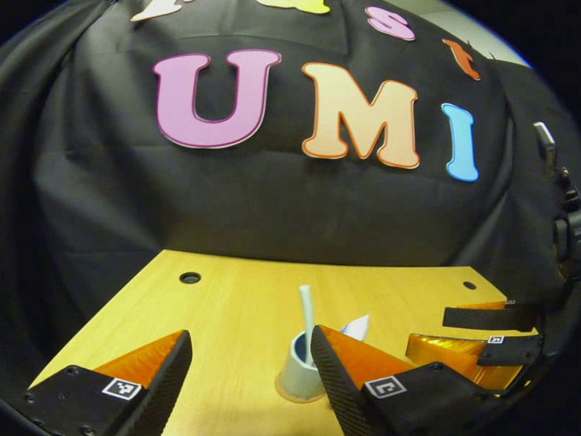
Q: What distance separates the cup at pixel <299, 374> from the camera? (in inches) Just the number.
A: 7.8
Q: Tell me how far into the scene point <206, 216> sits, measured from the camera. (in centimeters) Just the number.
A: 58.5
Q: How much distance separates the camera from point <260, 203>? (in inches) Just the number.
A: 23.0
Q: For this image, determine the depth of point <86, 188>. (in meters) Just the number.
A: 0.446
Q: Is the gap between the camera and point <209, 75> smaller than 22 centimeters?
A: no
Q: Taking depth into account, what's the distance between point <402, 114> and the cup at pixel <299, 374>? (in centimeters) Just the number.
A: 66.3
